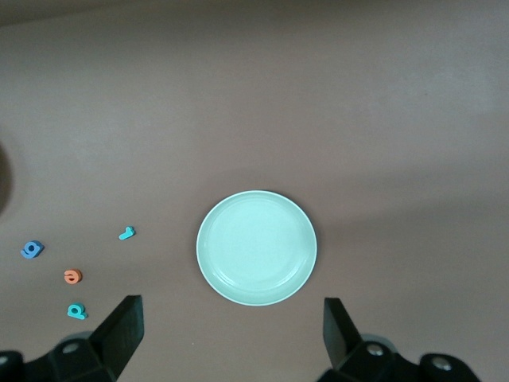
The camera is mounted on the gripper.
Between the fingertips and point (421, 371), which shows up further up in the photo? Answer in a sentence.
The fingertips are further up in the photo.
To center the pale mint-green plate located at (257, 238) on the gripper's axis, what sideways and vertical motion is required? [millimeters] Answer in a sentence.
Go 16 millimeters right and 60 millimeters down.
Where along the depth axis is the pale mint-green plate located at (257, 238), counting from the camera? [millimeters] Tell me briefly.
About 524 millimeters from the camera.
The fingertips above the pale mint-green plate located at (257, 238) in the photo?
No.
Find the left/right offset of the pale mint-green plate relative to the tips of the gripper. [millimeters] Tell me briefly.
Maybe 16 millimeters right.
